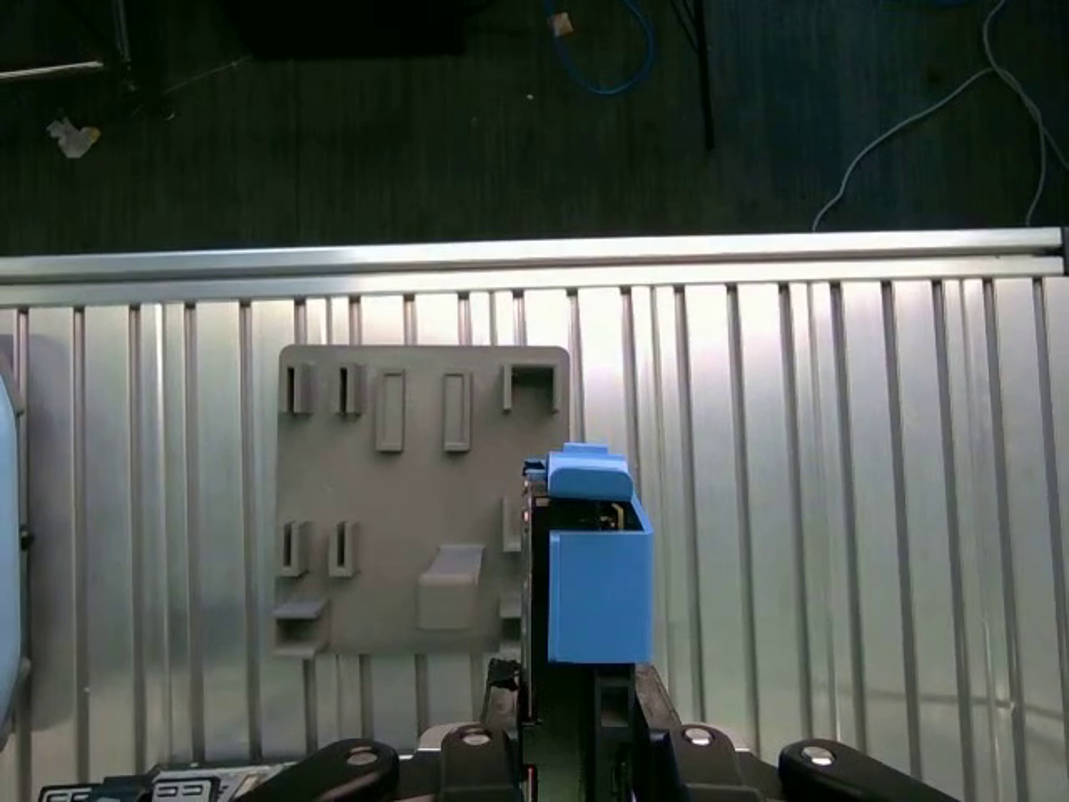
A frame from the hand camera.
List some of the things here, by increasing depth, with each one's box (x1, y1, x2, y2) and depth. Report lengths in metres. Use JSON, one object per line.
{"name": "gray plastic fixture board", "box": [274, 346, 570, 658], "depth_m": 0.463}
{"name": "crumpled white paper", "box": [47, 117, 100, 159], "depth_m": 1.280}

